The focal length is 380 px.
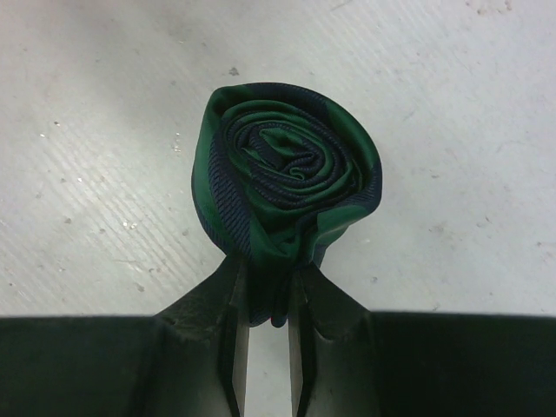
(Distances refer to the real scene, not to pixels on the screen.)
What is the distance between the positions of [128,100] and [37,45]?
0.053m

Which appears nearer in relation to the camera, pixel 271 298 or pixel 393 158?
pixel 271 298

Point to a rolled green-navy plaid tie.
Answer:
(285, 178)

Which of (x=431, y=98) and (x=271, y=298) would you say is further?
(x=431, y=98)

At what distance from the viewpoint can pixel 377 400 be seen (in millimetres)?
32

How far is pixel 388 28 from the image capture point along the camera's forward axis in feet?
0.654

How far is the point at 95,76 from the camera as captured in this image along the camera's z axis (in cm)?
19.0

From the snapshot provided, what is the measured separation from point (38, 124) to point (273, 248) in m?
0.150

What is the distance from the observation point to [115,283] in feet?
0.633

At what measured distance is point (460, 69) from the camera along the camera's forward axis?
0.202 m

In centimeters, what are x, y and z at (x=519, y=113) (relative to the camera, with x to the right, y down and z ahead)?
(13.2, -5.2, 20.5)

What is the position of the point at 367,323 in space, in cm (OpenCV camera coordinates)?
(0.8, 1.1, 3.5)

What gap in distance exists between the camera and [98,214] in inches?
7.55

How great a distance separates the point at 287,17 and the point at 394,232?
0.126 meters

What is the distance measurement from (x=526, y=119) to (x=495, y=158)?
0.092 feet

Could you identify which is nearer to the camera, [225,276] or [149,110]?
[225,276]

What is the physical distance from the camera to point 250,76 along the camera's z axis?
19.5cm

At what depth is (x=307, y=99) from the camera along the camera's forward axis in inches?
5.90
